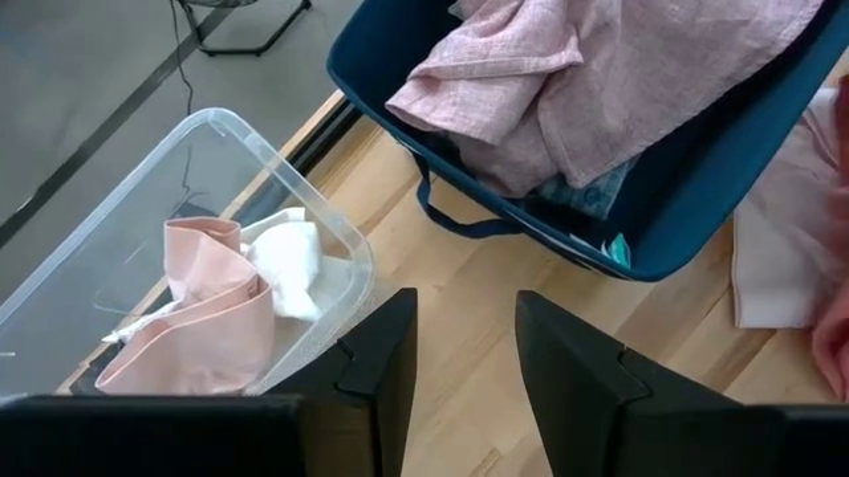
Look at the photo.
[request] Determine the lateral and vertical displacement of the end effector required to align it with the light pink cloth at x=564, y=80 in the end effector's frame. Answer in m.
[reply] It's 0.081 m to the right and 0.060 m up in the gripper's frame.
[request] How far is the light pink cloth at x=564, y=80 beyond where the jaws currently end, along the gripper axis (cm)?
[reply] The light pink cloth at x=564, y=80: 21.0 cm.
